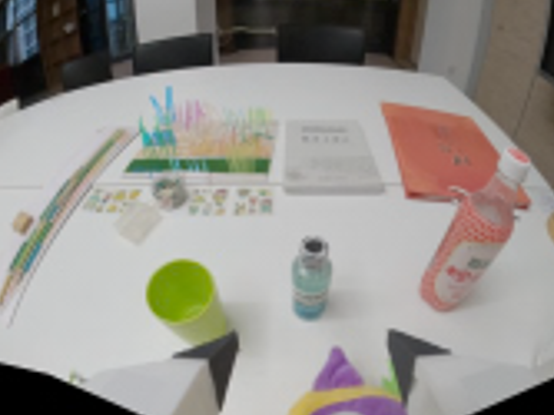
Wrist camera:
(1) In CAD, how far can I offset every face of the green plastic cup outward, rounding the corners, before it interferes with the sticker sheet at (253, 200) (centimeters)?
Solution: about 16 cm
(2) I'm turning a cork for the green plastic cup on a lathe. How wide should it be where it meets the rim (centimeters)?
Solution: about 7 cm
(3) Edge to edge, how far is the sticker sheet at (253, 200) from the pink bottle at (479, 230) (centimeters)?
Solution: about 25 cm
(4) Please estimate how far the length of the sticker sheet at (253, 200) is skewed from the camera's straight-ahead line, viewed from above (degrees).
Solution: about 87°
